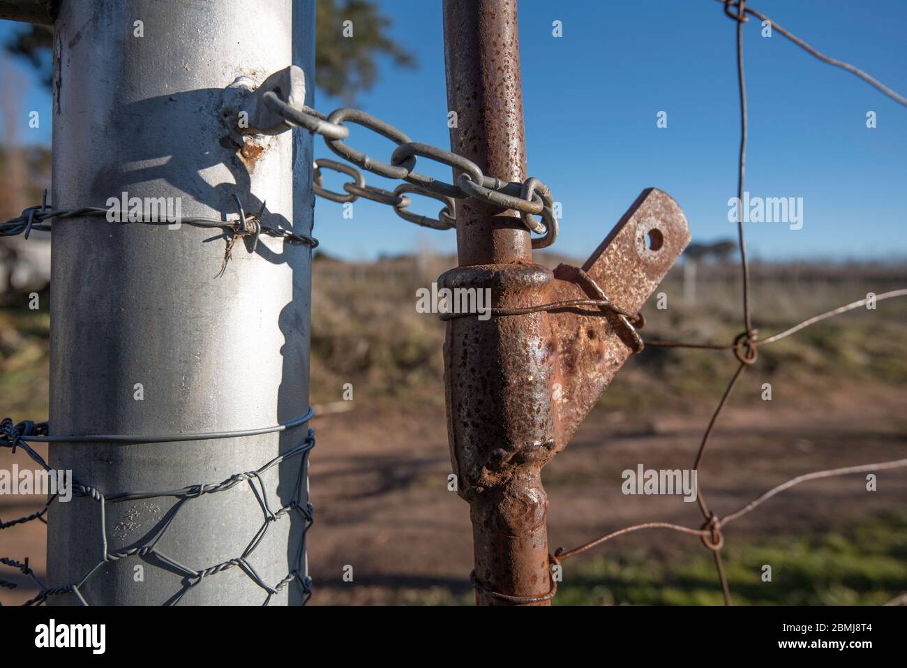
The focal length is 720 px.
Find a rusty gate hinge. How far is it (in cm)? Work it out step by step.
Position in the image: (541, 384)
Endpoints: (479, 602), (653, 188)
Size in pixels = √((653 − 479)² + (602 − 188)²) = 449 px
Actual size ≈ 18.8 cm
Distance = focal length × actual size / size in pixels = 720 × 18.8 / 449 = 30.1 cm
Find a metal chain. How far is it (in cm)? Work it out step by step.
Position in the image: (414, 180)
Endpoints: (262, 98), (556, 223)
Size in pixels = √((556 − 262)² + (223 − 98)²) = 319 px
Actual size ≈ 12.5 cm
Distance = focal length × actual size / size in pixels = 720 × 12.5 / 319 = 28.2 cm
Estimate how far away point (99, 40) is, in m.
0.27
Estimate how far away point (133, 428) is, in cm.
26.7
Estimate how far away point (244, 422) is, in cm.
28.1
